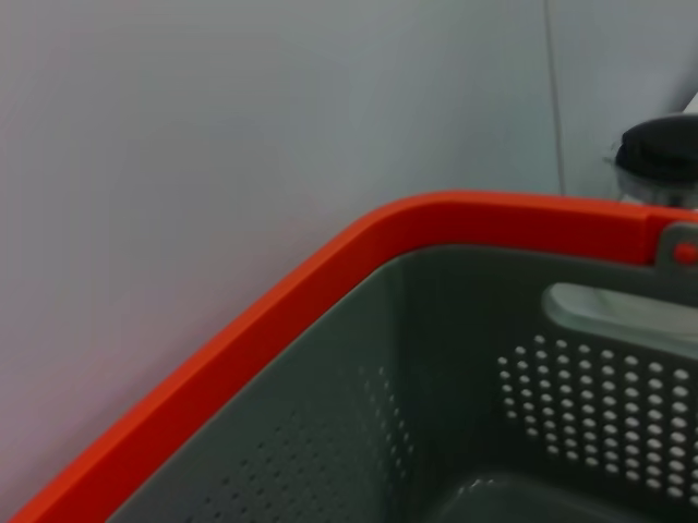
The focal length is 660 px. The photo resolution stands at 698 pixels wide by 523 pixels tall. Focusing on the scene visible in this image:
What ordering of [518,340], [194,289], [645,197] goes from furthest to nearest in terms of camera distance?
1. [645,197]
2. [518,340]
3. [194,289]

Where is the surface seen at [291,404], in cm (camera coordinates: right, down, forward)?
(-2.2, 6.0, 28.8)

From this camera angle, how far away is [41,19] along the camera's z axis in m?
0.207

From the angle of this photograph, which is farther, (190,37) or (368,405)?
(368,405)

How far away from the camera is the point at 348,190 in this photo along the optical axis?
1.074 feet

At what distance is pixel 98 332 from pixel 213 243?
5.7 centimetres

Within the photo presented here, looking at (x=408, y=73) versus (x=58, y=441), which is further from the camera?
(x=408, y=73)

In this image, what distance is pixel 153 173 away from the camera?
9.75 inches

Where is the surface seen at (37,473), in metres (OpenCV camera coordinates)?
(-0.110, 0.075, 0.243)

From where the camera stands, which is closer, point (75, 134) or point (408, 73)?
point (75, 134)

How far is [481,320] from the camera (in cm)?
32.5

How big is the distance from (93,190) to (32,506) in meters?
0.106

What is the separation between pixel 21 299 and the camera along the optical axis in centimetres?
22.4

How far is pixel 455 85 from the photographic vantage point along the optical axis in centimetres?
37.1

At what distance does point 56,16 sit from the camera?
0.689 ft

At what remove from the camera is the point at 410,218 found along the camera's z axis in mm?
301

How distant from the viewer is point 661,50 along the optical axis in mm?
592

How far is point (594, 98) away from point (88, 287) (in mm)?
410

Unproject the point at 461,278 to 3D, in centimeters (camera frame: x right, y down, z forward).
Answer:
(5.7, 0.6, 31.3)

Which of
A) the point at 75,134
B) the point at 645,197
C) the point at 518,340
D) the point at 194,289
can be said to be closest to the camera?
the point at 75,134

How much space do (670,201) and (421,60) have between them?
0.184 metres

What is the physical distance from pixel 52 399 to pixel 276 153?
132 millimetres

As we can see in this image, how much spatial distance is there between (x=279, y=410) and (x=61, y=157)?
0.133 metres
